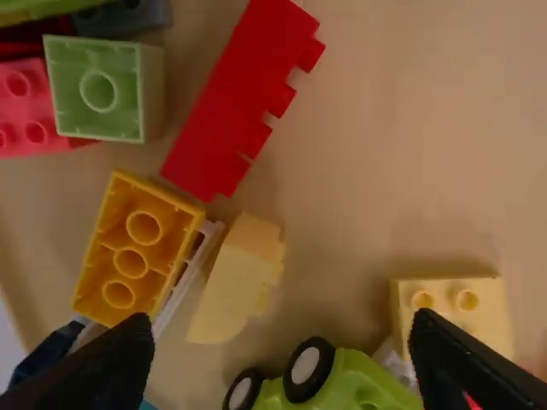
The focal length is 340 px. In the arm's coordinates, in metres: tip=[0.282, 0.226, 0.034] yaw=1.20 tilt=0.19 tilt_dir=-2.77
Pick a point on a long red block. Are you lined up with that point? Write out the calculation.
Long red block: pixel (27, 119)
Spot straight below the gripper: (299, 243)
Offset right in the picture ≈ -0.098 m
Offset up in the picture ≈ 0.057 m
Picture right, in the arm's axes = (cos(yaw), sin(yaw)) = (cos(1.20), sin(1.20)) = (0.362, 0.932)
Picture up, in the arm's axes = (-sin(yaw), cos(yaw)) = (-0.932, 0.362)
Move = offset right × picture right + offset up × picture up = -0.098 × (0.362, 0.932) + 0.057 × (-0.932, 0.362) = (-0.089, -0.071) m
Goal = tip + move = (0.282, 0.226) + (-0.089, -0.071) = (0.193, 0.155) m
Length of the move = √((-0.089)² + (-0.071)²) = 0.114 m
Lined up (within 0.02 m)? 0.114 ≥ 0.02, so no
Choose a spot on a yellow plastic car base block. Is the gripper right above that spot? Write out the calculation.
Yellow plastic car base block: pixel (145, 232)
Spot straight below the gripper: (299, 243)
Offset right in the picture ≈ -0.054 m
Offset up in the picture ≈ 0.017 m
Picture right, in the arm's axes = (cos(yaw), sin(yaw)) = (cos(1.20), sin(1.20)) = (0.362, 0.932)
Picture up, in the arm's axes = (-sin(yaw), cos(yaw)) = (-0.932, 0.362)
Move = offset right × picture right + offset up × picture up = -0.054 × (0.362, 0.932) + 0.017 × (-0.932, 0.362) = (-0.035, -0.044) m
Goal = tip + move = (0.282, 0.226) + (-0.035, -0.044) = (0.247, 0.182) m
Length of the move = √((-0.035)² + (-0.044)²) = 0.056 m
Lined up (within 0.02 m)? 0.056 ≥ 0.02, so no
